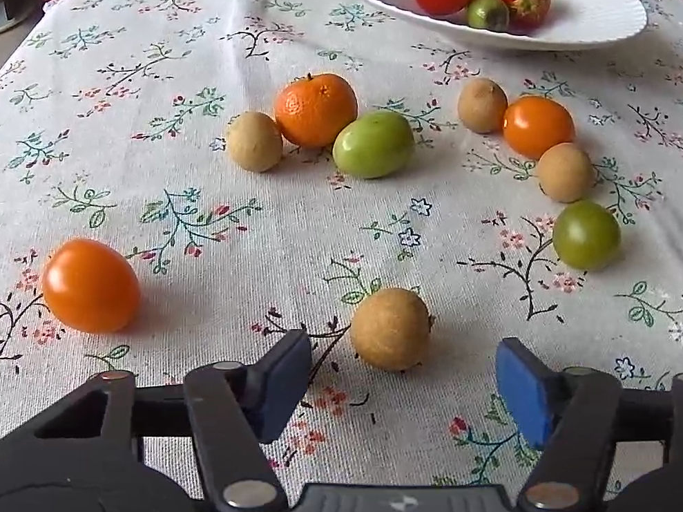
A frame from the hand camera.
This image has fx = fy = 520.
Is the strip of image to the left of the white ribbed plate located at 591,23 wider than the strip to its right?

Yes.

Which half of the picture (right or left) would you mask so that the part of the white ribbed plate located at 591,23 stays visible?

Left.

